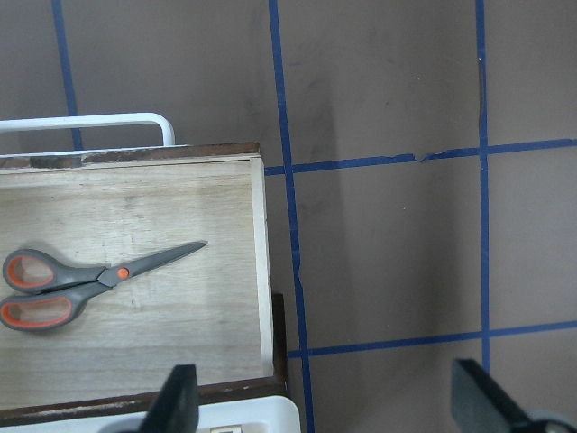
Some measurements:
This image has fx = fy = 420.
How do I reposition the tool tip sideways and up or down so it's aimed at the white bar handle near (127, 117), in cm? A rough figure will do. Left by 15 cm / up by 12 cm.
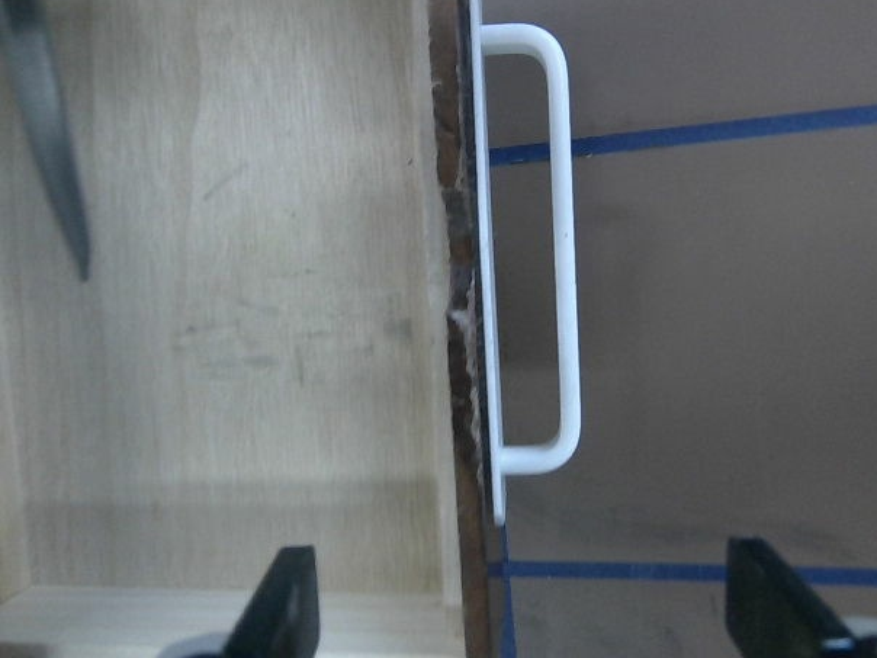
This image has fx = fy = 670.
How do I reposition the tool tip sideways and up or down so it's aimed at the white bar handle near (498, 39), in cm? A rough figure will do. Left by 0 cm / up by 15 cm.
